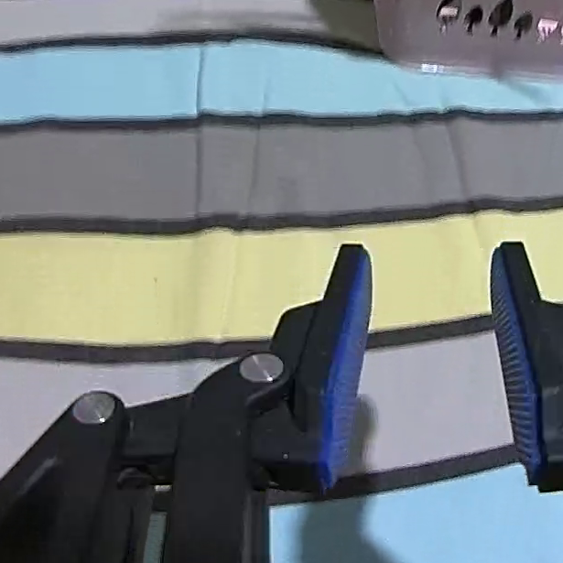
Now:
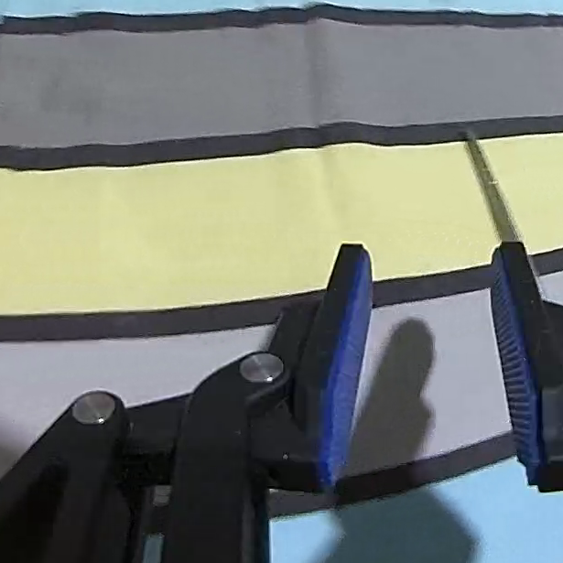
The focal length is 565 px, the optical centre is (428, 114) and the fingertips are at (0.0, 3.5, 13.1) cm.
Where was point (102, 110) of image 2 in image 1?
[298, 187]
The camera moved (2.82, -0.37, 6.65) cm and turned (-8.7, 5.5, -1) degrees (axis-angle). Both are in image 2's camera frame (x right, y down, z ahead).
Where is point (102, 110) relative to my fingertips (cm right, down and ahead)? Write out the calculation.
In image 1: (298, 187)
Lens distortion: too large to triangulate
Depth ≈ 15.4 cm
Right of the camera ≈ -10.1 cm
Down from the camera ≈ -0.1 cm
Offset = (right, down, depth) − fingertips = (-10.1, -0.1, 15.4) − (0.0, 3.5, 13.1) = (-10.1, -3.6, 2.3) cm
Is that point where the fingertips would close? no
